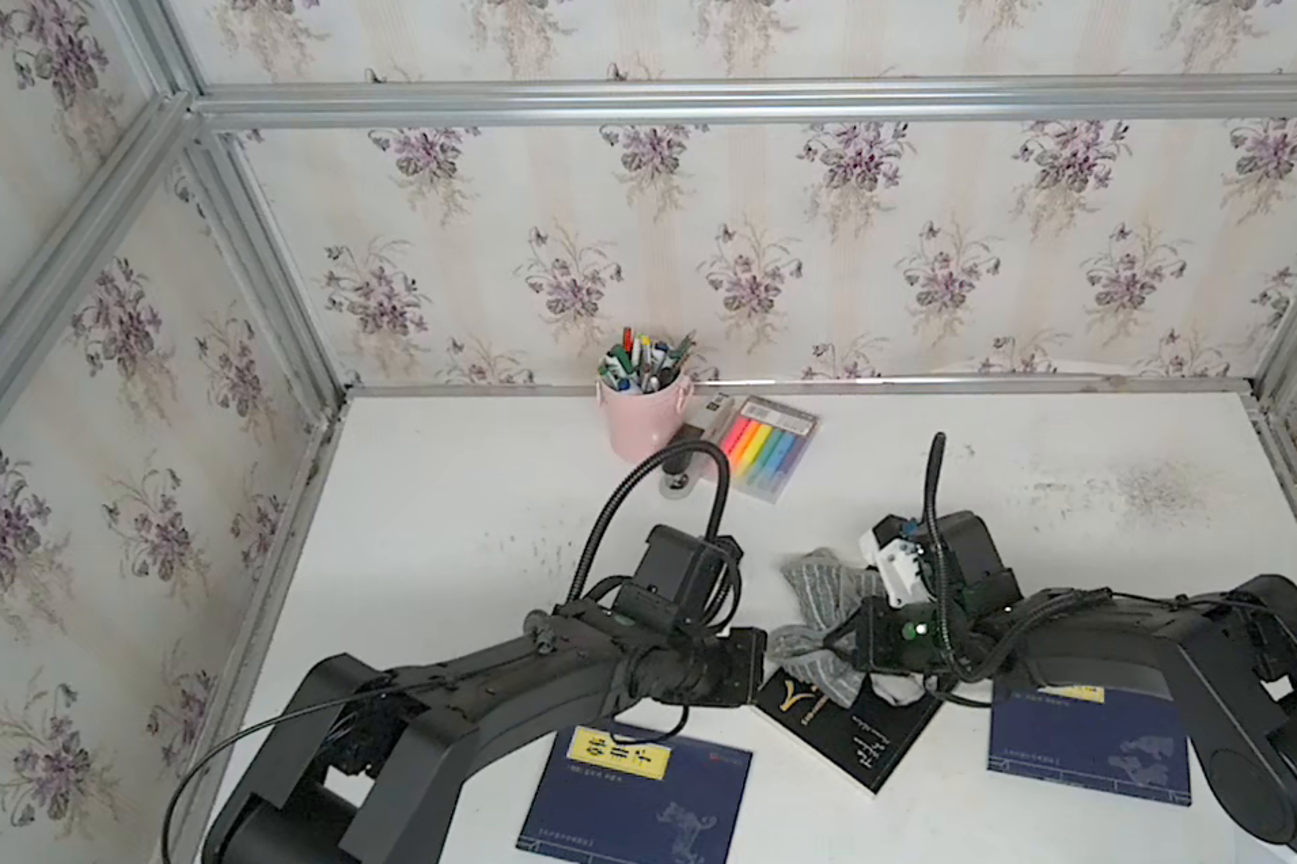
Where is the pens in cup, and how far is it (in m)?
(640, 364), 1.127 m
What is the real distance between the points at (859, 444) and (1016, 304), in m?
0.266
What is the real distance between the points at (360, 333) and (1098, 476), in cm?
90.0
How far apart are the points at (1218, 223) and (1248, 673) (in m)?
0.707
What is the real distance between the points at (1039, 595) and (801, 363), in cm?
56.0
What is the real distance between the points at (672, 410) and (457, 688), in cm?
61.2
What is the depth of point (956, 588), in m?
0.807
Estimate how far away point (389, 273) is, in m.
1.152
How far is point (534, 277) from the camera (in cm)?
116.5
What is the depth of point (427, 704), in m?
0.512
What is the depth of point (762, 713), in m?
0.942
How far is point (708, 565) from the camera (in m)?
0.767
